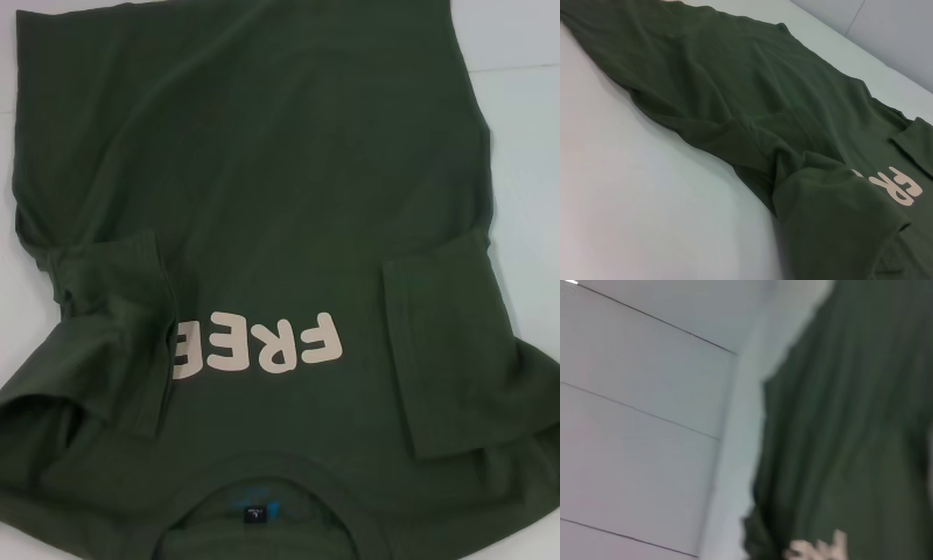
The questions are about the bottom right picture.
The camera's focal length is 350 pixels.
The z-distance from the camera to the spot at (735, 434) is 100.9 cm.
From the look of it, the shirt at (851, 426) is 44.0 cm from the camera.
Relative to the camera, the spot at (857, 548) sits at a depth of 35.8 cm.
Of the spot at (909, 359) and the spot at (632, 411), the more remote from the camera is the spot at (632, 411).
The spot at (743, 356) is at a depth of 124.8 cm.
